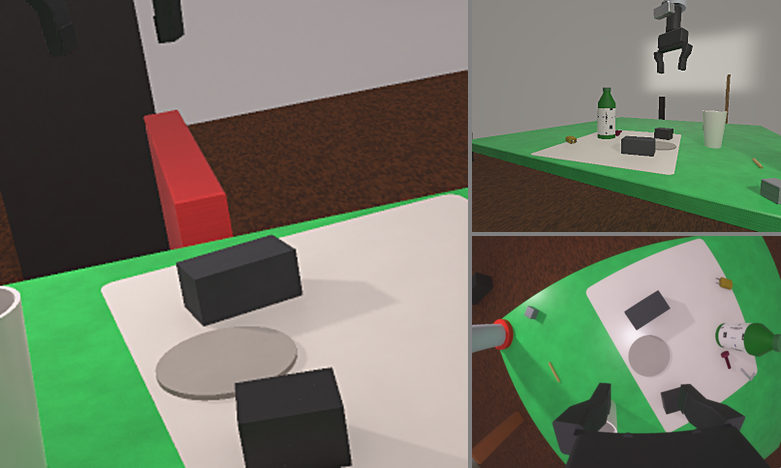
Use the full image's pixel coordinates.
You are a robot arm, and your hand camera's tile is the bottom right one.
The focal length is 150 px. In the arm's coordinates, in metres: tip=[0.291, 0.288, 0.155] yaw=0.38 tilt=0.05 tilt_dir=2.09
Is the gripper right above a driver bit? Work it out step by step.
Driver bit: pixel (554, 372)
Going straight down, the gripper lands at: (634, 353)
Gap right in the picture ~ -0.203 m
Gap up in the picture ~ -0.055 m
Picture right, in the arm's axes = (cos(yaw), sin(yaw)) = (cos(0.38), sin(0.38)) = (0.929, 0.371)
Picture up, in the arm's axes = (-sin(yaw), cos(yaw)) = (-0.371, 0.929)
Move = gap right * picture right + gap up * picture up = -0.203 * (0.929, 0.371) + (-0.055) * (-0.371, 0.929) = (-0.168, -0.126) m
New position = tip + move = (0.291, 0.288) + (-0.168, -0.126) = (0.123, 0.162) m
Distance to move = sqrt((-0.168)**2 + (-0.126)**2) = 0.210 m
Lined up (within 0.02 m)? 0.210 >= 0.02, so no
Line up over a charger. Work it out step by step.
Charger: pixel (725, 283)
Going straight down, the gripper lands at: (634, 353)
Gap right in the picture ~ 0.226 m
Gap up in the picture ~ 0.192 m
Picture right, in the arm's axes = (cos(yaw), sin(yaw)) = (cos(0.38), sin(0.38)) = (0.929, 0.371)
Picture up, in the arm's axes = (-sin(yaw), cos(yaw)) = (-0.371, 0.929)
Move = gap right * picture right + gap up * picture up = 0.226 * (0.929, 0.371) + 0.192 * (-0.371, 0.929) = (0.139, 0.262) m
New position = tip + move = (0.291, 0.288) + (0.139, 0.262) = (0.430, 0.550) m
Distance to move = sqrt(0.139**2 + 0.262**2) = 0.297 m
Lined up before moving (within 0.02 m)? 0.297 >= 0.02, so no
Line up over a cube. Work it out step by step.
Cube: pixel (531, 312)
Going straight down, the gripper lands at: (634, 353)
Gap right in the picture ~ -0.254 m
Gap up in the picture ~ 0.096 m
Picture right, in the arm's axes = (cos(yaw), sin(yaw)) = (cos(0.38), sin(0.38)) = (0.929, 0.371)
Picture up, in the arm's axes = (-sin(yaw), cos(yaw)) = (-0.371, 0.929)
Move = gap right * picture right + gap up * picture up = -0.254 * (0.929, 0.371) + 0.096 * (-0.371, 0.929) = (-0.272, -0.005) m
New position = tip + move = (0.291, 0.288) + (-0.272, -0.005) = (0.019, 0.283) m
Distance to move = sqrt((-0.272)**2 + (-0.005)**2) = 0.272 m
Lined up before moving (within 0.02 m)? 0.272 >= 0.02, so no
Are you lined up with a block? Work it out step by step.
Block: pixel (646, 310)
Going straight down, the gripper lands at: (634, 353)
Gap right in the picture ~ 0.019 m
Gap up in the picture ~ 0.096 m
Picture right, in the arm's axes = (cos(yaw), sin(yaw)) = (cos(0.38), sin(0.38)) = (0.929, 0.371)
Picture up, in the arm's axes = (-sin(yaw), cos(yaw)) = (-0.371, 0.929)
Move = gap right * picture right + gap up * picture up = 0.019 * (0.929, 0.371) + 0.096 * (-0.371, 0.929) = (-0.018, 0.096) m
New position = tip + move = (0.291, 0.288) + (-0.018, 0.096) = (0.273, 0.384) m
Distance to move = sqrt((-0.018)**2 + 0.096**2) = 0.098 m
Lined up (within 0.02 m)? 0.098 >= 0.02, so no
